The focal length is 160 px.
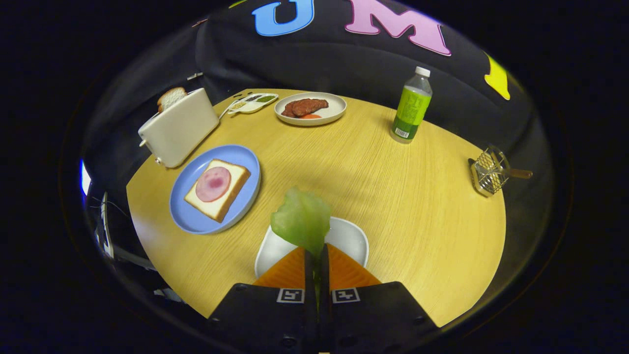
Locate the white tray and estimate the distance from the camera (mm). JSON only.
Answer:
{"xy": [351, 238], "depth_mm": 206}

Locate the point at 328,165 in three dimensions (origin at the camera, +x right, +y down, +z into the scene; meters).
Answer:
(0.016, -0.039, 0.298)

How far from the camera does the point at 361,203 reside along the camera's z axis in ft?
0.816

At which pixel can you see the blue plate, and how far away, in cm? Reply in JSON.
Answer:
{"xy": [189, 216], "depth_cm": 21.7}

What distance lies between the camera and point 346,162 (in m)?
0.302

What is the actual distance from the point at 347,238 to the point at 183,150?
0.431 m

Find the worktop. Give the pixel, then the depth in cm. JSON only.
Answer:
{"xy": [393, 197], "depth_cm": 25.4}

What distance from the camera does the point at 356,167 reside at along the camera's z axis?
0.966 feet

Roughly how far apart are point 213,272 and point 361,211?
26.4 centimetres

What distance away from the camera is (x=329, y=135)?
0.354m

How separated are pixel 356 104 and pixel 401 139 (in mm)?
233

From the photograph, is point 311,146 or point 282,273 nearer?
point 282,273

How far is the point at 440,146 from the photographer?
13.42 inches

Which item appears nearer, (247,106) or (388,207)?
(388,207)

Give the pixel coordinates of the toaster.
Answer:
(180, 129)

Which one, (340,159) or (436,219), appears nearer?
(436,219)

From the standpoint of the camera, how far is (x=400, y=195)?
25.5 cm

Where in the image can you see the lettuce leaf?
(302, 221)

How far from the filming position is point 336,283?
0.081 m

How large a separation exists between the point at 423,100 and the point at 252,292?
381mm

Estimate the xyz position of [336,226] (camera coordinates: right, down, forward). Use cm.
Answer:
(2.4, 6.9, 21.6)

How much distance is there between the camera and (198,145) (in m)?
0.353

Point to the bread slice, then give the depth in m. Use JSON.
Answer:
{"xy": [211, 208], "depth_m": 0.216}
